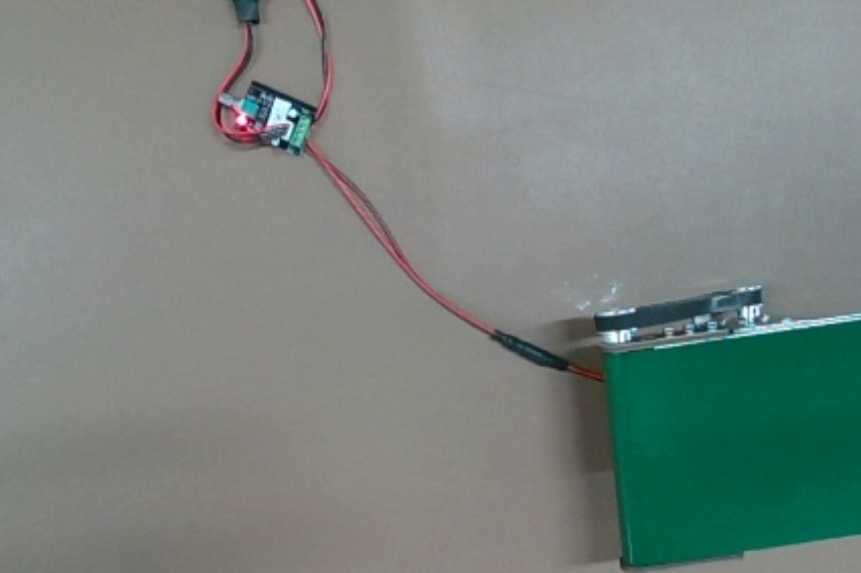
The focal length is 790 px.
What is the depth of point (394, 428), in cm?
58.5
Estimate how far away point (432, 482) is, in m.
0.593
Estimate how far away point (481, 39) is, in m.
0.542
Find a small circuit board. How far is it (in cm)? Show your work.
Pixel: (266, 108)
Endpoints: (241, 103), (309, 133)
Size in pixels = sqrt((309 - 241)**2 + (133 - 103)**2) = 74 px
Physical size ~ 5.1 cm
Depth = focal length * physical size / size in pixels = 790 * 5.1 / 74 = 54.4 cm
